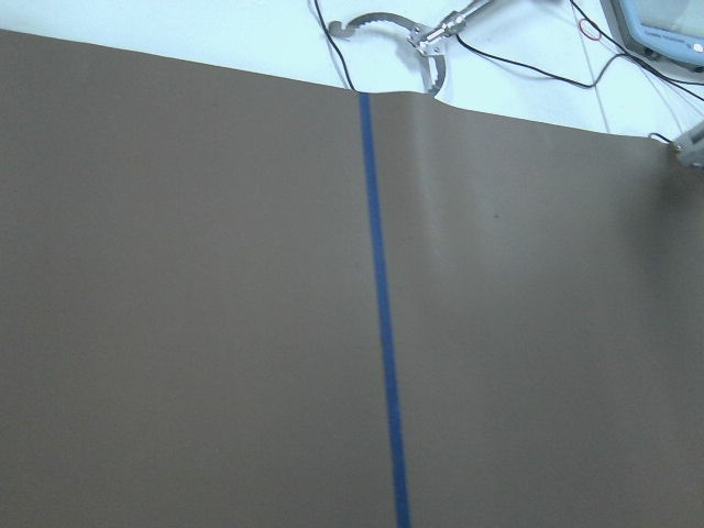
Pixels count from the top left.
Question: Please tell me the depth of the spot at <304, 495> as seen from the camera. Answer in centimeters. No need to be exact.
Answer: ~34 centimetres.

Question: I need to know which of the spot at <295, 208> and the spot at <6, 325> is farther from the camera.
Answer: The spot at <295, 208>.

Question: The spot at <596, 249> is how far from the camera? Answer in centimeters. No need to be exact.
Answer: ~49 centimetres.

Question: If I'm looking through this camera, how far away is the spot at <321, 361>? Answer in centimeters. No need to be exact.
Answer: ~38 centimetres.

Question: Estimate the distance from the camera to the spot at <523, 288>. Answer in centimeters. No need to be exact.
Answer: ~45 centimetres.

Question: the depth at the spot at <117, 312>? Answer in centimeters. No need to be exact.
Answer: ~36 centimetres.

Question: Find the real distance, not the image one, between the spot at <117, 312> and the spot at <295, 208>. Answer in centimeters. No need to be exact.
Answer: ~16 centimetres.

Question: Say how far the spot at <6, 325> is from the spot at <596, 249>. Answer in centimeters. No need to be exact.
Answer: ~49 centimetres.

